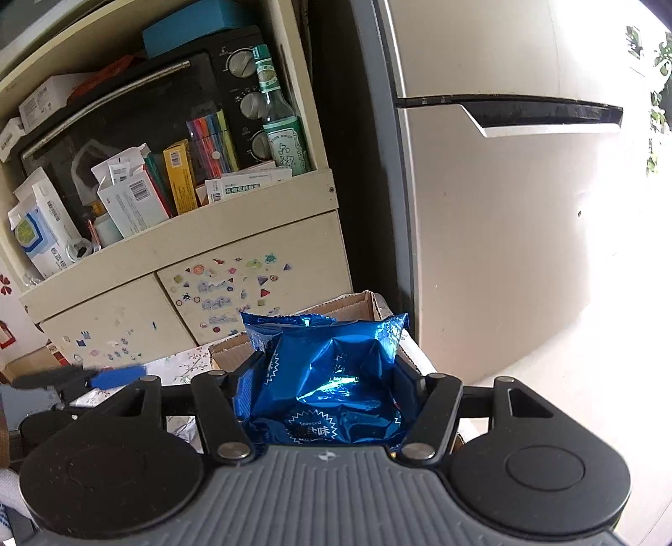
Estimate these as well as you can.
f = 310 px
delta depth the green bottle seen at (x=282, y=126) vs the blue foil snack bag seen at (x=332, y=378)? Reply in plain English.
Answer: From the camera, the green bottle seen at (x=282, y=126) is more distant than the blue foil snack bag seen at (x=332, y=378) by 24.8 centimetres.
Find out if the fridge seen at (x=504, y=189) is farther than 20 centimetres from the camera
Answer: yes
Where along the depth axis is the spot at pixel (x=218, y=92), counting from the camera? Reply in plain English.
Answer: The range from the camera to the spot at pixel (x=218, y=92) is 36.2 centimetres.
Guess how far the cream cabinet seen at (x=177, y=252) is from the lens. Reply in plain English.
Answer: The cream cabinet seen at (x=177, y=252) has a depth from the camera of 37.9 centimetres.
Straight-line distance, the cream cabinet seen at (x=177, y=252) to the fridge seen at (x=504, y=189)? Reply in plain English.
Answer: The actual distance between the cream cabinet seen at (x=177, y=252) and the fridge seen at (x=504, y=189) is close to 43.5 centimetres.
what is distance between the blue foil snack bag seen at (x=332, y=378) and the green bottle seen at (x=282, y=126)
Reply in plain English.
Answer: The distance separating the blue foil snack bag seen at (x=332, y=378) and the green bottle seen at (x=282, y=126) is roughly 36.0 centimetres.
